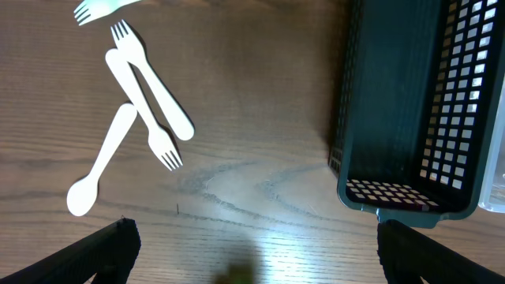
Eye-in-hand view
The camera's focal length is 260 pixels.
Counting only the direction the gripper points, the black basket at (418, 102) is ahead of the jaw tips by 8.8 inches.
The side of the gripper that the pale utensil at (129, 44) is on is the left.
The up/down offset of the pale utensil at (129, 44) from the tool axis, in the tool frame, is 1.7 inches up.
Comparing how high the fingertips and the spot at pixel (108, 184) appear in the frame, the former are lower.
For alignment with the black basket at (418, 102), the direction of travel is right.
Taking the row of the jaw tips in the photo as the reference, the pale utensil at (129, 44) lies above it.
